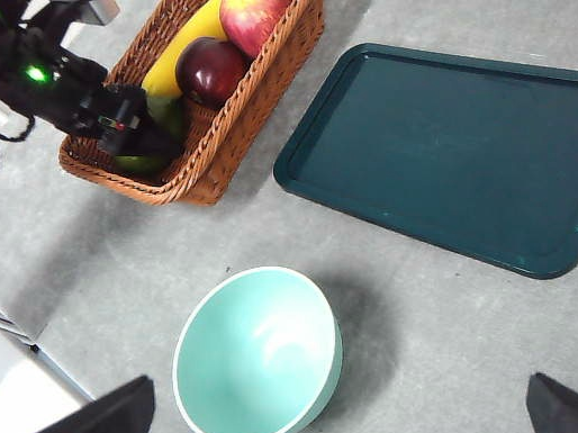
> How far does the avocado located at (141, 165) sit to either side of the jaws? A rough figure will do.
8 inches left
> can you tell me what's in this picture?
a black robot gripper reaches into a brown wicker basket of fruit at the top left, with an empty mint green bowl and an empty dark green tray nearby on a grey surface.
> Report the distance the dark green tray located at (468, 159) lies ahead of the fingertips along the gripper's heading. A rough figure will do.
11 inches
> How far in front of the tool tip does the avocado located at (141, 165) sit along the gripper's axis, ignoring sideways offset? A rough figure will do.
15 inches
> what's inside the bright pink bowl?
the bowl is actually mint green, and it's empty.
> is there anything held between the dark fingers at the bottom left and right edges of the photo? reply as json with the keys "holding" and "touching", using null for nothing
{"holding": null, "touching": null}
